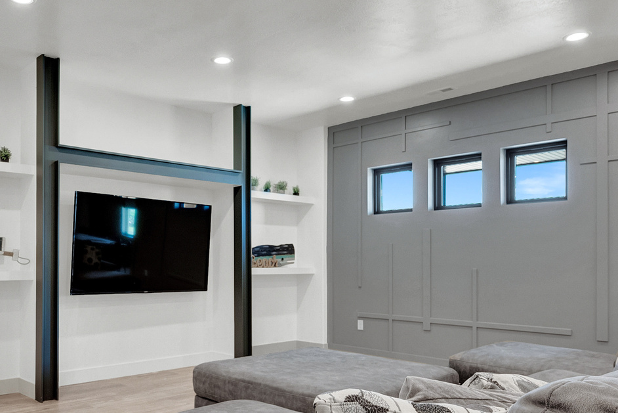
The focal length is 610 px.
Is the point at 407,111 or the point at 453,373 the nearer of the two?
the point at 453,373

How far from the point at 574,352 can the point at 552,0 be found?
208cm

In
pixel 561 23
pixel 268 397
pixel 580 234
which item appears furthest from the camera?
pixel 580 234

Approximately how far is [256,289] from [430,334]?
184 cm

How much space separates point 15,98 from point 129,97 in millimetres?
1115

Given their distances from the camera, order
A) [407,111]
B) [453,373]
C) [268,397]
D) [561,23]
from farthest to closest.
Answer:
[407,111] > [561,23] > [453,373] > [268,397]

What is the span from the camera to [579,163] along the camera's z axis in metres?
5.33

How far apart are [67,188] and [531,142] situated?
12.9 feet

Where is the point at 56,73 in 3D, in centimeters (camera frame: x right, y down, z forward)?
(-190, -99, 435)

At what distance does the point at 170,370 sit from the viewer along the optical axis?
5.52 m

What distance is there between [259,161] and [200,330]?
80.2 inches

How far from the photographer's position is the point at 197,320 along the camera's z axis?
19.3ft

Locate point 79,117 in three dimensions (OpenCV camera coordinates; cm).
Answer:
(-200, -76, 503)

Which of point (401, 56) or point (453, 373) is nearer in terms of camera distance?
point (453, 373)

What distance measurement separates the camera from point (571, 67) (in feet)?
17.5

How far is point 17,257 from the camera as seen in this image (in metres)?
4.31

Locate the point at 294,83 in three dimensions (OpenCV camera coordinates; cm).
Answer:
(-16, -104, 538)

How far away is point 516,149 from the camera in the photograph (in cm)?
577

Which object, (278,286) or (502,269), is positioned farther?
(278,286)

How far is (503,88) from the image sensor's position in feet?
18.9

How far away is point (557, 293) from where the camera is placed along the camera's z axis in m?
5.32

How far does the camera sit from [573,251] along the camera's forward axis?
529 cm

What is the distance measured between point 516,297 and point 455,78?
6.34ft
